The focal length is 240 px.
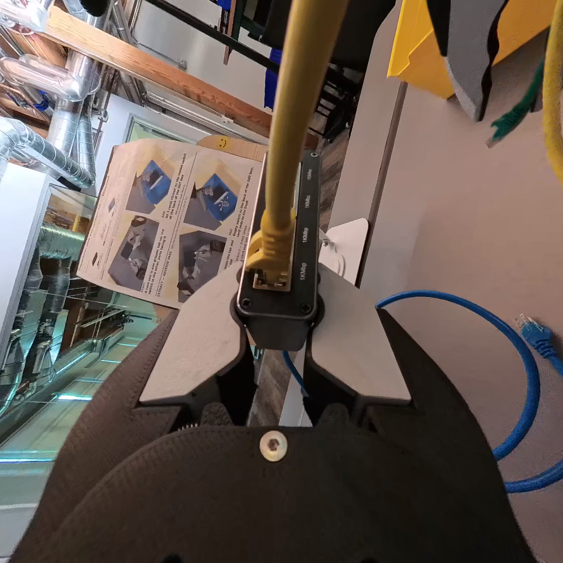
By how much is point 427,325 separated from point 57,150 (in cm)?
336.4

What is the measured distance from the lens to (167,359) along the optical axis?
0.073 m

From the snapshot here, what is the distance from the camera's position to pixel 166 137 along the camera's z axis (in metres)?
3.699

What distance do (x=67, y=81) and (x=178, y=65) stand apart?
260.3 cm

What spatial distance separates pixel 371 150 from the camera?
51.1cm

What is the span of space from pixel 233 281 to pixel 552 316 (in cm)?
26.6

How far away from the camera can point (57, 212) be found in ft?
10.189

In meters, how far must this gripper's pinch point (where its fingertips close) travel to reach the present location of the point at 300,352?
0.468

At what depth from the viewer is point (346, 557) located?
1.46 inches

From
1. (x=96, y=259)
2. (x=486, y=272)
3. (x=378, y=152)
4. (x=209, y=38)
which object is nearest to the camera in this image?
(x=486, y=272)

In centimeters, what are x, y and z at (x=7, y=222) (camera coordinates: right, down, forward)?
(-233.0, -50.5, 201.0)

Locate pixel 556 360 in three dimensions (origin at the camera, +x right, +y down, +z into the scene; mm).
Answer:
(214, 62, 184)

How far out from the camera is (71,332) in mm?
4725

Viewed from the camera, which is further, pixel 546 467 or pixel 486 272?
pixel 486 272

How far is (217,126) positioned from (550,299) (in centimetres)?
503.8

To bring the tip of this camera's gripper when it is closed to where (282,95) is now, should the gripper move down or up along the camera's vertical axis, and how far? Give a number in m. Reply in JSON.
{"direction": "up", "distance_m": 0.026}

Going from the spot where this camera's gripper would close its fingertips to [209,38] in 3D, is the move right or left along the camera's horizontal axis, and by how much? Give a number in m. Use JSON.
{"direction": "left", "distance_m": 1.278}

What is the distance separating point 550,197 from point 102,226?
0.639 meters

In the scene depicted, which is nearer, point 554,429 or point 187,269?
point 554,429

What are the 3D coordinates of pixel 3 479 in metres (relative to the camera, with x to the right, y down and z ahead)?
(-2.626, 1.871, 2.228)

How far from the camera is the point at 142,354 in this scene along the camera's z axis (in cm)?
7.5

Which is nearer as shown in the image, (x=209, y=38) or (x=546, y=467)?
(x=546, y=467)

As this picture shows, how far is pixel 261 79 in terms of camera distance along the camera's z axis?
4247 mm

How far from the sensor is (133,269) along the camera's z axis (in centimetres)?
40.9

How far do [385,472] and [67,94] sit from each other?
11.869 feet

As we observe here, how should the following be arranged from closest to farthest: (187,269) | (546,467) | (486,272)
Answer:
(546,467), (486,272), (187,269)

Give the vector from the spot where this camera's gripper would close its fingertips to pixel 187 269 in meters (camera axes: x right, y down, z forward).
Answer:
(-0.159, -0.011, 0.259)
